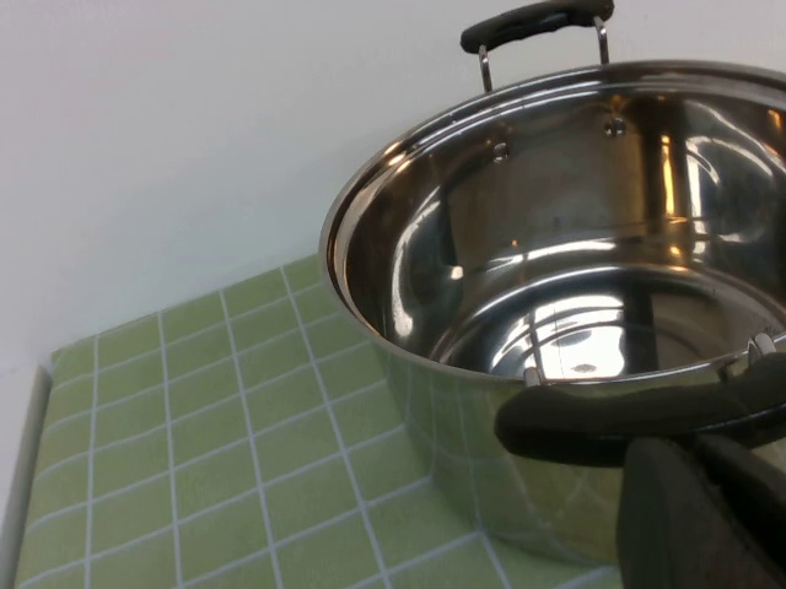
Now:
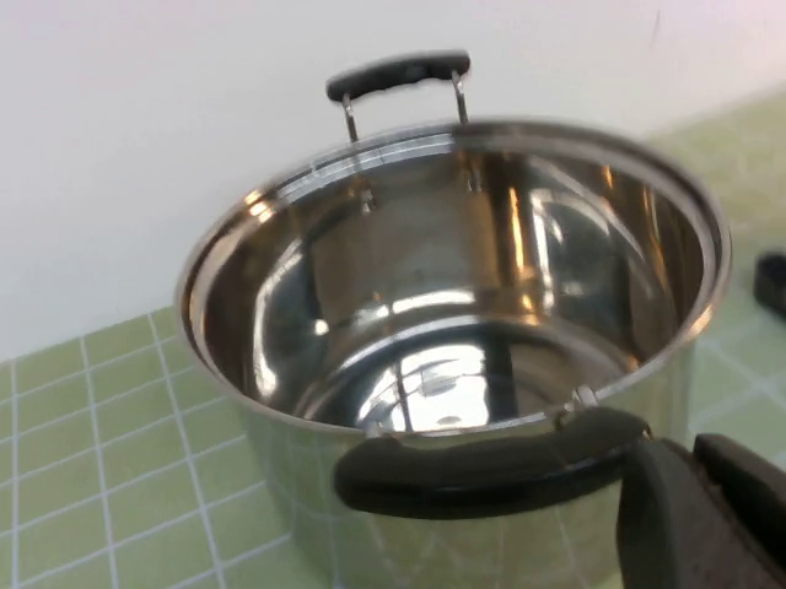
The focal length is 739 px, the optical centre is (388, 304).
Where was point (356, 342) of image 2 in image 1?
[491, 290]
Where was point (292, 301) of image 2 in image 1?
[429, 248]
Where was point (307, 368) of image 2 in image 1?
[442, 319]
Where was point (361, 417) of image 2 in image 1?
[494, 365]
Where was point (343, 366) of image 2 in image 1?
[477, 313]
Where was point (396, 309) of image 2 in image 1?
[531, 257]
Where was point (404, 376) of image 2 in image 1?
[538, 324]
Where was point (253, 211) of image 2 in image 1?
[390, 161]
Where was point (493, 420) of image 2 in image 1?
[634, 369]
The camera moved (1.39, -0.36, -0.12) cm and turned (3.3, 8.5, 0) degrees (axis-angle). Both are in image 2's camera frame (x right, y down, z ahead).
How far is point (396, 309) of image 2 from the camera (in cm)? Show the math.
Match in image 1: (531, 257)
Lens distortion: small
With the camera's turn undone = (531, 257) rotated by (-3.3, -8.5, 0) degrees = (419, 300)
Disparity in x = 419 - 396 = 23 px
Pixels from centre = 419 - 388 = 31 px
Depth = (focal length * move right - pixels from centre * move ahead) / disparity = (739 * 1.39 - 31 * (-0.12)) / 23 = (1027.21 - (-3.72)) / 23 = 1030.93 / 23 = 44.8 cm
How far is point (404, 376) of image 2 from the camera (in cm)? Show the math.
Match in image 1: (538, 324)
Lens distortion: small
With the camera's turn undone = (538, 324) rotated by (-3.3, -8.5, 0) degrees = (427, 366)
Disparity in x = 427 - 404 = 23 px
Pixels from centre = 427 - 388 = 39 px
Depth = (focal length * move right - pixels from centre * move ahead) / disparity = (739 * 1.39 - 39 * (-0.12)) / 23 = (1027.21 - (-4.68)) / 23 = 1031.89 / 23 = 44.9 cm
